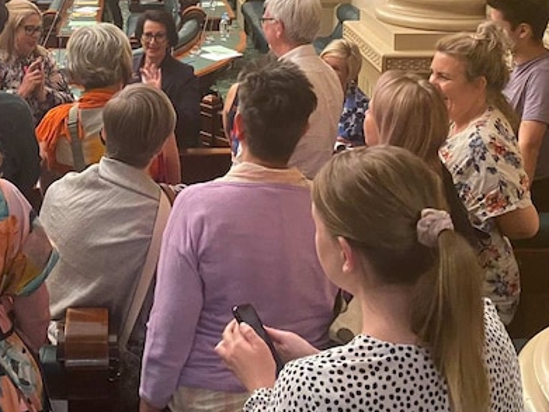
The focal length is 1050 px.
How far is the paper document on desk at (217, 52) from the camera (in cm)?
752.3
